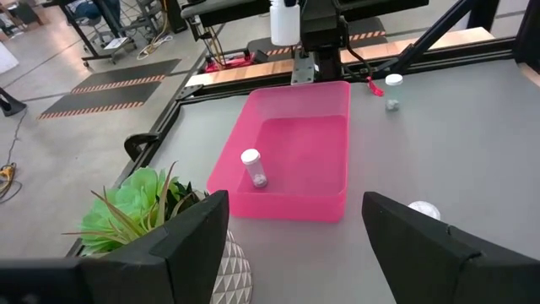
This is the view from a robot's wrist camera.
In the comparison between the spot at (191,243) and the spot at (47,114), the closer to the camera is the spot at (191,243).
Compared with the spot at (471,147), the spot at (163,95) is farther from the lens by 2280 mm.
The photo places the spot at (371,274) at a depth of 297 mm.
